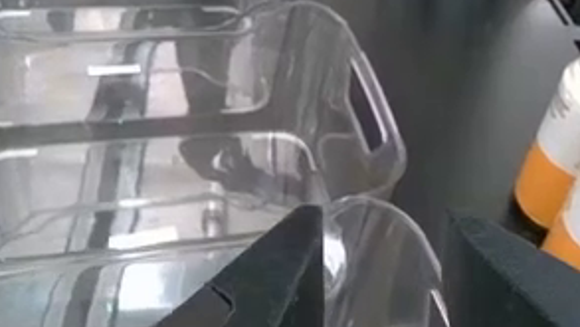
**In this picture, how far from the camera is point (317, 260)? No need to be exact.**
3 inches

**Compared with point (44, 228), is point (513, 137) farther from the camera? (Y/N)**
Y

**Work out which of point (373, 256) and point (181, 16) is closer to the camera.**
point (373, 256)

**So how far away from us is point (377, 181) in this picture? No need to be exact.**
14 inches

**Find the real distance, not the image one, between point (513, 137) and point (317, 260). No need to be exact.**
18 inches

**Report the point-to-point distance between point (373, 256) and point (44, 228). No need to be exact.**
8 inches

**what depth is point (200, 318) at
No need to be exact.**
3 inches

